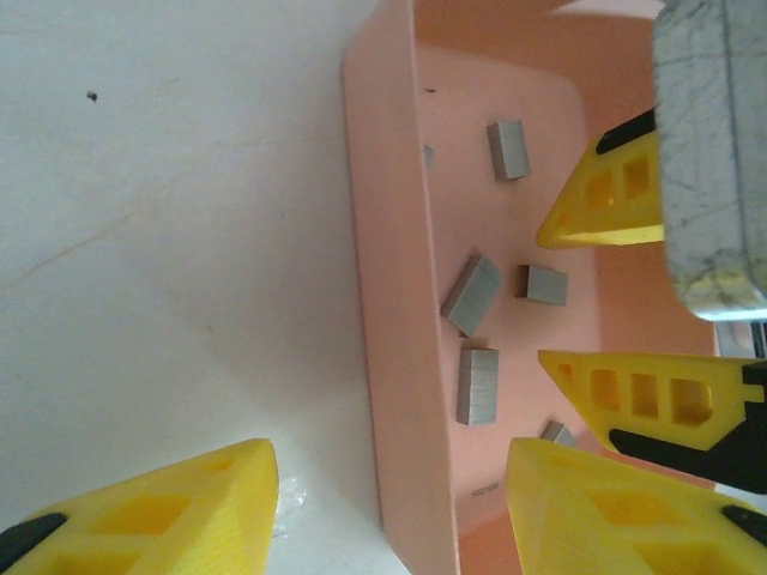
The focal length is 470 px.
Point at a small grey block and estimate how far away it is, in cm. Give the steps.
Location: (505, 134)
Opposite edges: (504, 122), (513, 179)
Apparent size = √((513 − 504)² + (179 − 122)²) = 58 px
Actual size ≈ 2.0 cm
Depth = focal length × actual size / apparent size = 470 × 2.0 / 58 = 16.2 cm
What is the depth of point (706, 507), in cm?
6.3
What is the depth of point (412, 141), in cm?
10.2
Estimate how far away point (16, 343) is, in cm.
9.7
